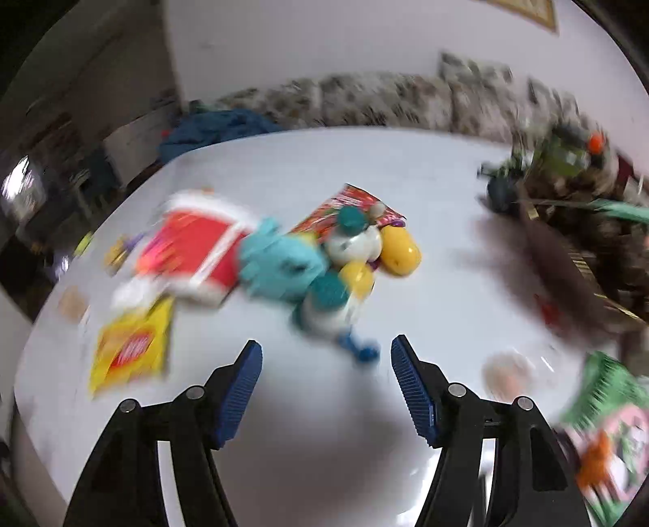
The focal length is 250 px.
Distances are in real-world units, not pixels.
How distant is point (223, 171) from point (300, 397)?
1.434 ft

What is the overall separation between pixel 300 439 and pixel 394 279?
14.5 cm

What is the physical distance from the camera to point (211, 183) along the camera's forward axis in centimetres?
39.2

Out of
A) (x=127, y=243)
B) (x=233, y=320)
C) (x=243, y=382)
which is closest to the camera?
(x=243, y=382)

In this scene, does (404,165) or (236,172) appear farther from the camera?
(236,172)

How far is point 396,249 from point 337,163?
24.8 centimetres

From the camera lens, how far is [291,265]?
17.3cm

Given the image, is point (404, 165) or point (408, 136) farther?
point (408, 136)

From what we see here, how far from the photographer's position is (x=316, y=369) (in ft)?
0.536

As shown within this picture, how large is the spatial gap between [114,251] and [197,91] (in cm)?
186.0

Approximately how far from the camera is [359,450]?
12.4 cm

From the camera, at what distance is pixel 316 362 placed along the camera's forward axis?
0.167 metres

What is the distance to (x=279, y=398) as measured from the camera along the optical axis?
0.496 ft

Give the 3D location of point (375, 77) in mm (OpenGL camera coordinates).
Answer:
(275, 1153, -1046)

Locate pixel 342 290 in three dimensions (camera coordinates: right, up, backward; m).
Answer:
(0.009, -0.006, -0.147)

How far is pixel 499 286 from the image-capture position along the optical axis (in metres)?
0.188

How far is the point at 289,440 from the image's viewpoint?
0.132 m
